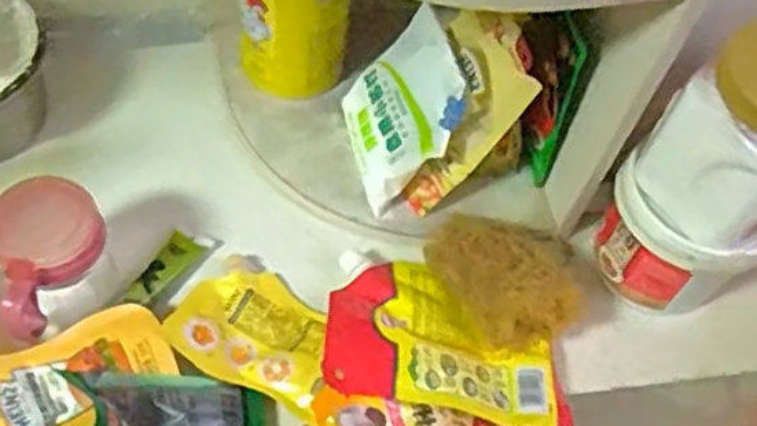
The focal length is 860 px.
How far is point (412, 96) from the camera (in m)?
0.716
